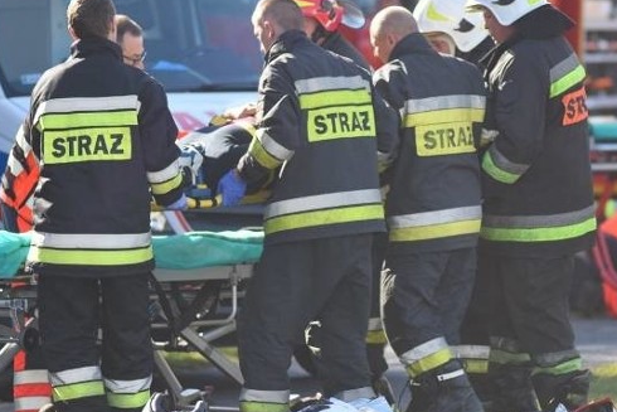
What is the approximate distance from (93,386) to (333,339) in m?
1.16

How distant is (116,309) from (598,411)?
2.04 m

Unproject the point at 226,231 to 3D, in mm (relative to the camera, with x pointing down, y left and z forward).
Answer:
(121, 398, 18370)

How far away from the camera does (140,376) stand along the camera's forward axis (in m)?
15.5

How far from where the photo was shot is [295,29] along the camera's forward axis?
15964mm

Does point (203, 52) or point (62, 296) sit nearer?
point (62, 296)

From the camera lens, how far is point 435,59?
55.2 feet

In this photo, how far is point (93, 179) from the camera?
49.8 ft

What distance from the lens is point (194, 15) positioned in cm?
2101

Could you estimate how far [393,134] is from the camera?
16.4 meters

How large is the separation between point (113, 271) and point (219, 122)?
9.70ft

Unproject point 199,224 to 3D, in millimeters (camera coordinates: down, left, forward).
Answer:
(93, 534, 18685)

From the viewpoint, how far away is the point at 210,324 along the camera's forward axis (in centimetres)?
1803

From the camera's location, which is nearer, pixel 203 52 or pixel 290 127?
pixel 290 127

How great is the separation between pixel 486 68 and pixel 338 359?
6.14 feet

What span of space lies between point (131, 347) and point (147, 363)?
0.17 m

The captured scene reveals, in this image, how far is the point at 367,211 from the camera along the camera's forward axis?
1587 cm

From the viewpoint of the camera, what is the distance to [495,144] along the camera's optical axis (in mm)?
16768

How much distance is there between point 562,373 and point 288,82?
2232mm

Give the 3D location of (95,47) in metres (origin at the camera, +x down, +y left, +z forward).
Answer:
(-0.64, 0.86, 15.32)
